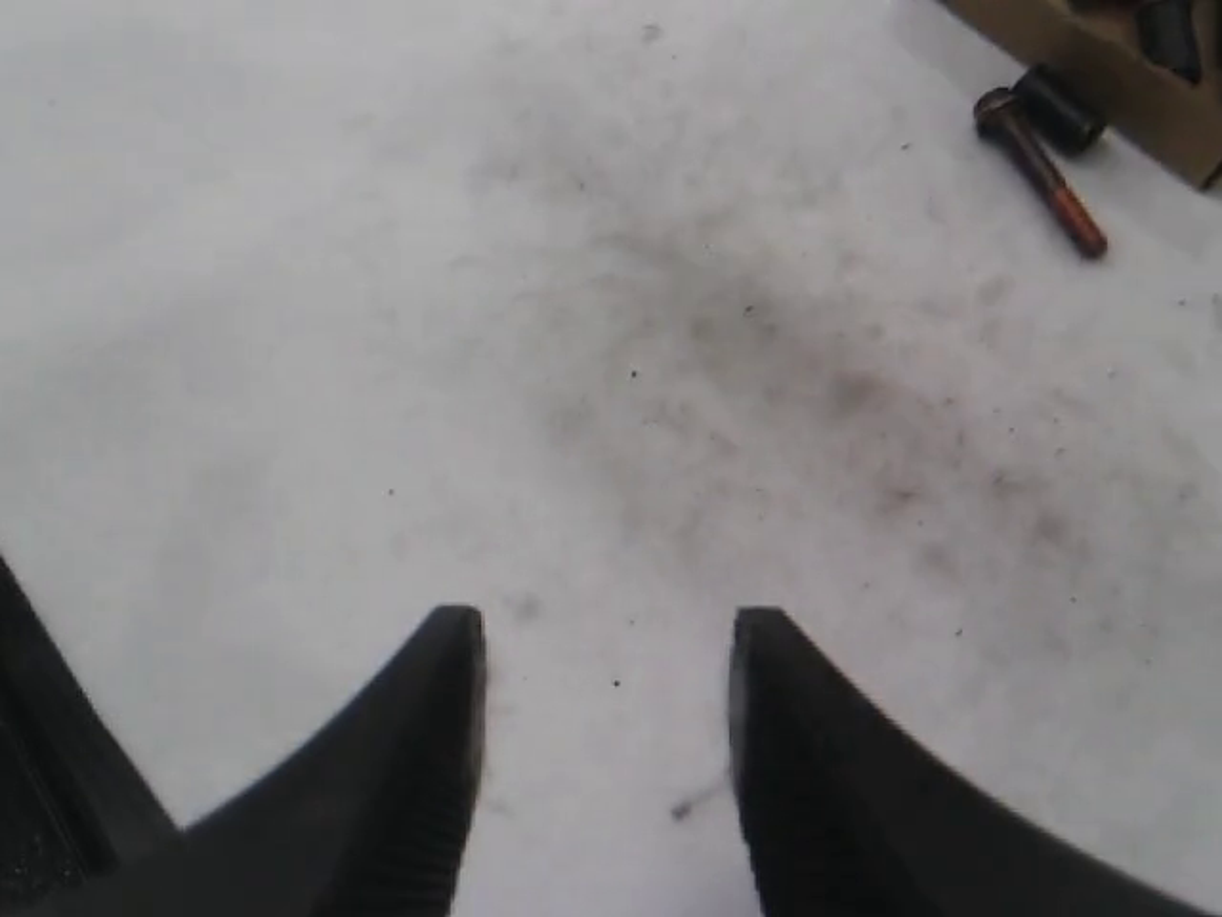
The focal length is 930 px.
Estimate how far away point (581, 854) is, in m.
0.281
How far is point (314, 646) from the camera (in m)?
0.312
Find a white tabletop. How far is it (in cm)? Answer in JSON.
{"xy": [382, 285], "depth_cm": 36.8}
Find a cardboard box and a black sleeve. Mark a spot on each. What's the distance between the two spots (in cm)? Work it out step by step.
Cardboard box: at (1072, 50), depth ≈ 36.7 cm
Black sleeve: at (1054, 106), depth ≈ 36.1 cm
Gap across the image ≈ 2.6 cm
Depth gap = 36.7 - 36.1 = 0.6 cm
Straight-line distance = sqrt(gap across the image^2 + depth gap^2) = sqrt(2.6^2 + 0.6^2) = 2.7 cm
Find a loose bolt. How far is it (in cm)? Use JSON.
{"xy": [1039, 174], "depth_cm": 35.6}
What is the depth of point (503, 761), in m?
0.294
